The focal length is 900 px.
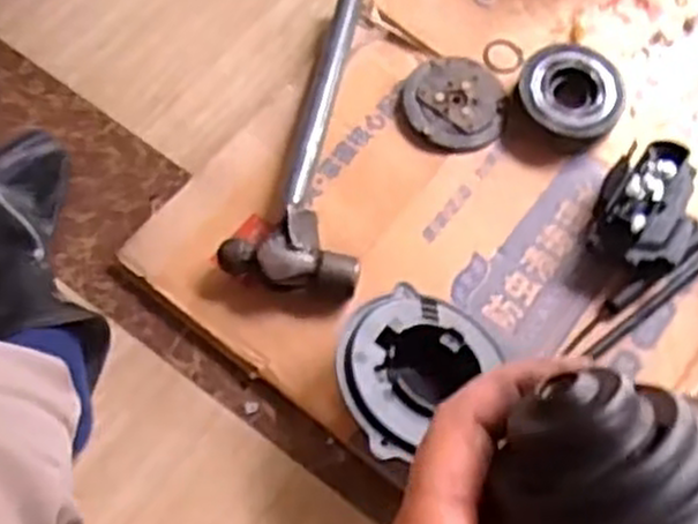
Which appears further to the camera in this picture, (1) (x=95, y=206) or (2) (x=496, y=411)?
(1) (x=95, y=206)

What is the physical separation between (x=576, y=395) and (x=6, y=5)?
2.975 feet

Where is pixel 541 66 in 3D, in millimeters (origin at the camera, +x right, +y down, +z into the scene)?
(186, -189, 854)

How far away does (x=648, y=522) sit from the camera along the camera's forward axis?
208 millimetres

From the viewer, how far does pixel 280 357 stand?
0.773m

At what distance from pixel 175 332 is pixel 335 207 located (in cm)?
18.2

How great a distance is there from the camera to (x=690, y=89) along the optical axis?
2.977 ft

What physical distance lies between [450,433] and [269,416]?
1.782 ft

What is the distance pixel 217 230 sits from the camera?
2.681 feet

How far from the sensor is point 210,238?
808 mm

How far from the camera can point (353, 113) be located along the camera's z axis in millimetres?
880

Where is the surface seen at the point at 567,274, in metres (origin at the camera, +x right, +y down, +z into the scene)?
(0.200, 0.011, 0.814)

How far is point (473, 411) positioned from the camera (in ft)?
0.794

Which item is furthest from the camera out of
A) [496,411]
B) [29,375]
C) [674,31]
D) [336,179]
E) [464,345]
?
[674,31]

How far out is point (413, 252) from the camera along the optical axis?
32.00 inches

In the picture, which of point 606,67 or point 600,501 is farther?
point 606,67

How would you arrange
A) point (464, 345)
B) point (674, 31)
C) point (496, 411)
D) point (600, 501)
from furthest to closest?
point (674, 31)
point (464, 345)
point (496, 411)
point (600, 501)

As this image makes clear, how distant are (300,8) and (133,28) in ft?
0.578

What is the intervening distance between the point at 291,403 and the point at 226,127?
0.290 metres

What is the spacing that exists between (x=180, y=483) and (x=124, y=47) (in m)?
0.454

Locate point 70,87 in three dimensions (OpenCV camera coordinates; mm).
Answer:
(-279, -176, 913)

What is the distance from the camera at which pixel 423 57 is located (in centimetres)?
90.5

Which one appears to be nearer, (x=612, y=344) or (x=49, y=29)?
(x=612, y=344)
